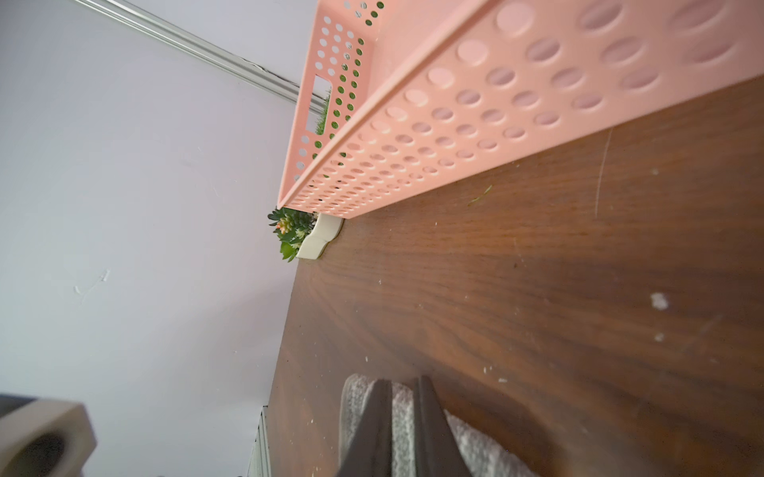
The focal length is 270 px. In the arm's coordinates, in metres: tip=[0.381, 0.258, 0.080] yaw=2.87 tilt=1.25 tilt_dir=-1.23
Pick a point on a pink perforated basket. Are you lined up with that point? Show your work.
Pink perforated basket: pixel (468, 83)
Where the gripper would land if lowered vertically: (513, 389)
Offset right in the image ≈ 0.050 m (as if seen from straight overhead; perspective puts the point's pixel left of the landing spot)
Offset up in the image ≈ 0.094 m
Image right, in the arm's axes = (cos(yaw), sin(yaw)) = (cos(2.87), sin(2.87)) = (-0.963, 0.268)
Image up, in the arm's axes = (-sin(yaw), cos(yaw)) = (-0.268, -0.963)
Move = offset right × image right + offset up × image up = 0.050 × (-0.963, 0.268) + 0.094 × (-0.268, -0.963) = (-0.073, -0.077) m
New position = tip + move = (0.381, 0.258) + (-0.073, -0.077) = (0.308, 0.181) m
Distance to move = √((-0.073)² + (-0.077)²) = 0.106 m
Lined up (within 0.02 m)? 0.106 ≥ 0.02, so no
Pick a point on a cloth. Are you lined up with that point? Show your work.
Cloth: pixel (489, 461)
Where the gripper would land if lowered vertically: (513, 389)
Offset right in the image ≈ -0.004 m
Offset up in the image ≈ -0.025 m
Image right, in the arm's axes = (cos(yaw), sin(yaw)) = (cos(2.87), sin(2.87)) = (-0.963, 0.268)
Image up, in the arm's axes = (-sin(yaw), cos(yaw)) = (-0.268, -0.963)
Move = offset right × image right + offset up × image up = -0.004 × (-0.963, 0.268) + (-0.025) × (-0.268, -0.963) = (0.011, 0.023) m
New position = tip + move = (0.381, 0.258) + (0.011, 0.023) = (0.392, 0.281) m
Distance to move = √(0.011² + 0.023²) = 0.025 m
Lined up (within 0.02 m)? 0.025 ≥ 0.02, so no
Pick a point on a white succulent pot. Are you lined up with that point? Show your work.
White succulent pot: pixel (327, 227)
Where the gripper would land if lowered vertically: (513, 389)
Offset right in the image ≈ -0.256 m
Offset up in the image ≈ 0.184 m
Image right, in the arm's axes = (cos(yaw), sin(yaw)) = (cos(2.87), sin(2.87)) = (-0.963, 0.268)
Image up, in the arm's axes = (-sin(yaw), cos(yaw)) = (-0.268, -0.963)
Move = offset right × image right + offset up × image up = -0.256 × (-0.963, 0.268) + 0.184 × (-0.268, -0.963) = (0.197, -0.246) m
New position = tip + move = (0.381, 0.258) + (0.197, -0.246) = (0.578, 0.012) m
Distance to move = √(0.197² + (-0.246)²) = 0.315 m
Lined up (within 0.02 m)? 0.315 ≥ 0.02, so no
